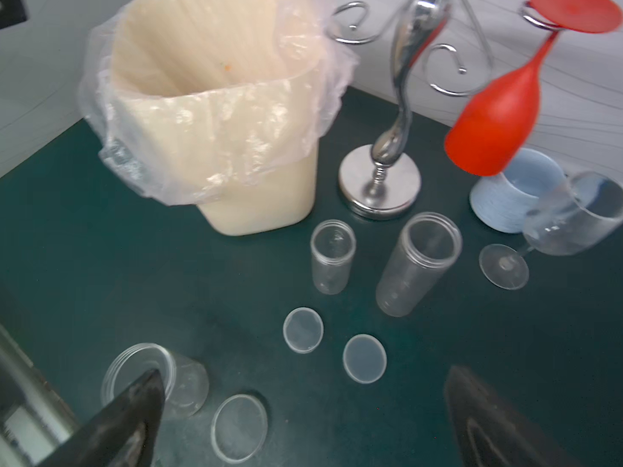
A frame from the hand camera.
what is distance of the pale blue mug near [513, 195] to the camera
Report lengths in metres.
roughly 0.429 metres

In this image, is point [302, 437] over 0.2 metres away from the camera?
yes

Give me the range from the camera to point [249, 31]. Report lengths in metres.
roughly 0.397 metres

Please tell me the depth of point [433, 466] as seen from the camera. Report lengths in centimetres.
roughly 34.7 centimetres

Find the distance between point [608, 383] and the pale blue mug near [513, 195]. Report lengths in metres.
roughly 0.252 metres

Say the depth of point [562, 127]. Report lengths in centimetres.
roughly 50.9 centimetres

